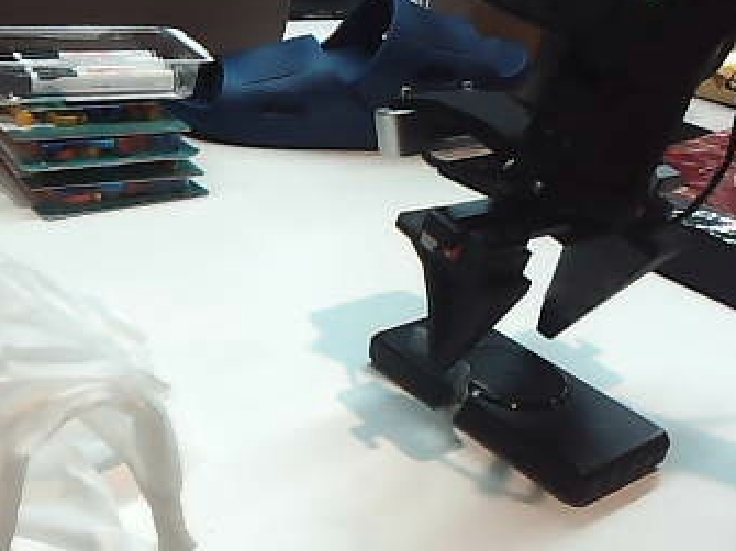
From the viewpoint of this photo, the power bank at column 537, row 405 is 19 inches away.
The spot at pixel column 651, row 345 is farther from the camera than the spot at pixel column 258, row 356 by 3 inches.
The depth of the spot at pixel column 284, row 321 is 22 inches.
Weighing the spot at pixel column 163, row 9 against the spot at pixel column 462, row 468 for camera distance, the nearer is the spot at pixel column 462, row 468.
